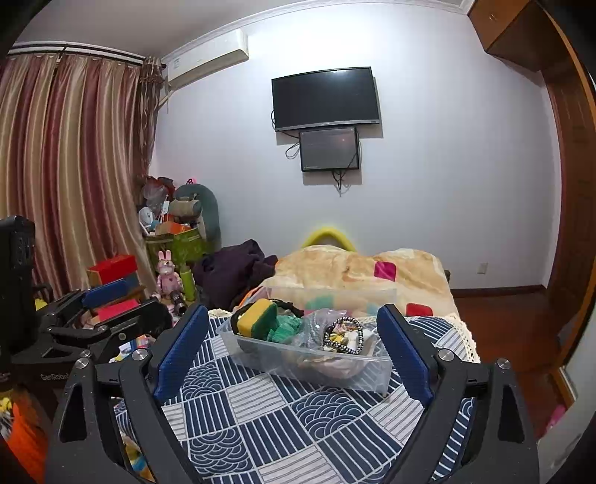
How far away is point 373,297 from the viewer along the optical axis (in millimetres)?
378

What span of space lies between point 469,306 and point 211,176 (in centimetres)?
237.5

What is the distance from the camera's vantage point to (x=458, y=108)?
108.7 cm

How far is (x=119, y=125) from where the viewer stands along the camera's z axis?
1.360m

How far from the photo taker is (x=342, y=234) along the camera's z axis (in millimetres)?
1644

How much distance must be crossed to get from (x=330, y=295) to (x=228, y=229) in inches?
64.93

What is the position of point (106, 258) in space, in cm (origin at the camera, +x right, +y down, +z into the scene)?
(-148.7, 8.8, 141.9)

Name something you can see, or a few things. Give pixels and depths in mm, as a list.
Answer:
- sponge [257,317]: 315 mm

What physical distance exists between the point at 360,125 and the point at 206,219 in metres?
1.364

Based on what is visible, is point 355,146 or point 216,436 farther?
point 355,146

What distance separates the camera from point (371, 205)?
152.1cm

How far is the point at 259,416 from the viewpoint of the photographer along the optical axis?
241 millimetres

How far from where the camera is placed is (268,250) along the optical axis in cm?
186.5

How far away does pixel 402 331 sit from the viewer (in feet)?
0.271

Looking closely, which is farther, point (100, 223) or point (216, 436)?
point (100, 223)

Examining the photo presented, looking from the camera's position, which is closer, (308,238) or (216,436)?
(216,436)

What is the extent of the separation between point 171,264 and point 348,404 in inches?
43.82

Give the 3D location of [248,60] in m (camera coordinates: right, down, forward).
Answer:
(-0.354, -1.551, 1.424)
